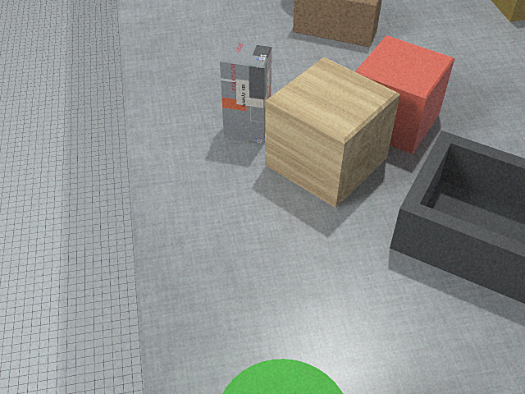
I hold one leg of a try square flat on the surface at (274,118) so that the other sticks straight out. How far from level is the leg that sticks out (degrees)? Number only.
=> 0
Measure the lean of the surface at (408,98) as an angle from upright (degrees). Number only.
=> 0
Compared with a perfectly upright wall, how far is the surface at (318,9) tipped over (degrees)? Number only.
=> 0
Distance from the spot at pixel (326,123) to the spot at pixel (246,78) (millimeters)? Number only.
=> 55
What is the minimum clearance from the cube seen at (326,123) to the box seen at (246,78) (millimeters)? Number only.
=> 12
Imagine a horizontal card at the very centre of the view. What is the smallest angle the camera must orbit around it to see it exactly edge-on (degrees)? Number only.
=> 48
